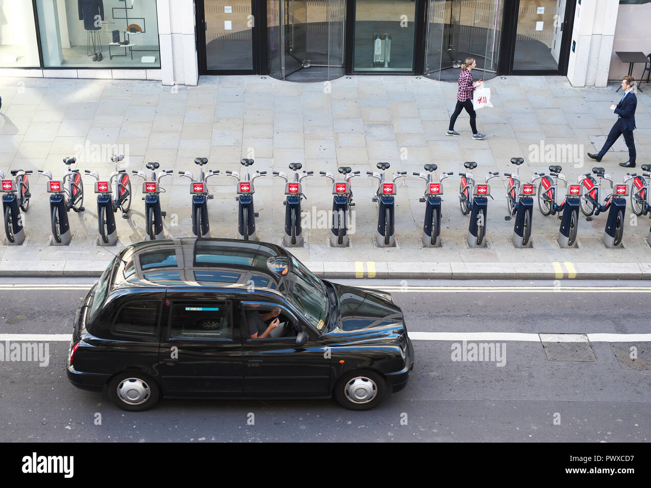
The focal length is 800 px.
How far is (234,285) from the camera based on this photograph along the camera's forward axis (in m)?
7.73

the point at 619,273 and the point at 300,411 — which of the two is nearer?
the point at 300,411

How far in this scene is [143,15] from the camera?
17450 mm

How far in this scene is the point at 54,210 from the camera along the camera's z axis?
37.2ft

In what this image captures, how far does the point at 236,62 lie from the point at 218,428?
12040 millimetres

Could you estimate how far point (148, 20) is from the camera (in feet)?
57.5

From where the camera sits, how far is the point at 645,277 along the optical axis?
36.9ft

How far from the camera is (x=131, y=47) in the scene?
17.7 metres

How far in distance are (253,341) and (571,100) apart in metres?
12.0

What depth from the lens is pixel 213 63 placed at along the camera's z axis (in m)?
18.2

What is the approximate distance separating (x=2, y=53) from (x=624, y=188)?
1325 centimetres

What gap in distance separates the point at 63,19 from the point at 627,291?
13.0 m

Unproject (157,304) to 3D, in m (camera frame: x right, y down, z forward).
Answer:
(-1.60, 0.58, 7.66)

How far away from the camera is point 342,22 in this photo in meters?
18.2

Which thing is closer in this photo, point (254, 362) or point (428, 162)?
point (254, 362)

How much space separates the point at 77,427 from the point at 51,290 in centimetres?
314

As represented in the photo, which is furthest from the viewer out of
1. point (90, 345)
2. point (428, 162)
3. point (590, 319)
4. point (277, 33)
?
point (277, 33)

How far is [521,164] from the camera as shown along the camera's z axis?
13724mm

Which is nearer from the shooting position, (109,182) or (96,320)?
(96,320)

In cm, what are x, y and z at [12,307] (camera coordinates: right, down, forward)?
(-388, 79, 993)

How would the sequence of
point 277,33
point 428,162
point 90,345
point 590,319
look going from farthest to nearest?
point 277,33
point 428,162
point 590,319
point 90,345

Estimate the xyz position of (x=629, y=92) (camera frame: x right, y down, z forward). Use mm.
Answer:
(5253, -2620, 13819)

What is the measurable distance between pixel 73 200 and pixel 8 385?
445 centimetres
